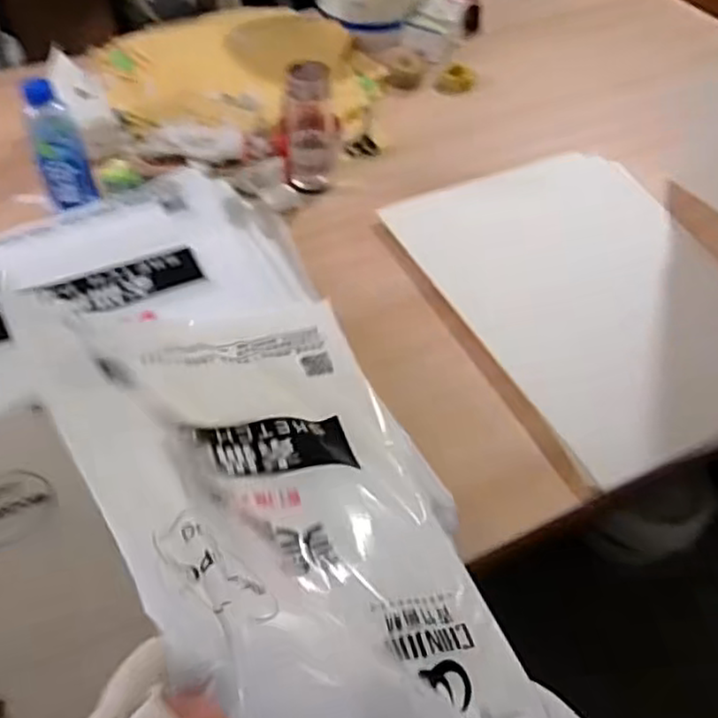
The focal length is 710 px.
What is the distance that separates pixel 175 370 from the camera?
72.9 cm

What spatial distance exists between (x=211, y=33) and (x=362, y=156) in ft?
1.561

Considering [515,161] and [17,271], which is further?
[515,161]

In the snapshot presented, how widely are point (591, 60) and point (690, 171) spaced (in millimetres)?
386

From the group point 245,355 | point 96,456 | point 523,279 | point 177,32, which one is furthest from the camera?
point 177,32

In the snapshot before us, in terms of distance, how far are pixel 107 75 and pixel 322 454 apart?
89.2 cm

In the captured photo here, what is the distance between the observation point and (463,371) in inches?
33.43

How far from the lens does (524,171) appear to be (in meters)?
1.006

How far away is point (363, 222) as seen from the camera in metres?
1.069

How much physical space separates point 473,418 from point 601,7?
1229 mm

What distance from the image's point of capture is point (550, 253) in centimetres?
95.2

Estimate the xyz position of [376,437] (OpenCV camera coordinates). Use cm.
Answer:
(1.7, 7.9, 72.1)

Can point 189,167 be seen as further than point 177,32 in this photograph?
No

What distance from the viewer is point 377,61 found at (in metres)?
1.302

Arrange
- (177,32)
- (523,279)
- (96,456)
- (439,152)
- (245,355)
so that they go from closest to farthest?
(96,456)
(245,355)
(523,279)
(439,152)
(177,32)

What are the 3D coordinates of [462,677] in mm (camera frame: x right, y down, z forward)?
(78, 239, 537)

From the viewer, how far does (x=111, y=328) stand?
0.782m

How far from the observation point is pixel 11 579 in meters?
0.630

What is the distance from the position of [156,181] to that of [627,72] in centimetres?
116.1

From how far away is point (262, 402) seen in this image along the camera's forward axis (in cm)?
71.8

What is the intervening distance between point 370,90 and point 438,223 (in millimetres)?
355

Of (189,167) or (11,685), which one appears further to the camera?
(189,167)

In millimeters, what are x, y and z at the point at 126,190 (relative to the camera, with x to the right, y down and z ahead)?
(-334, -243, 1003)
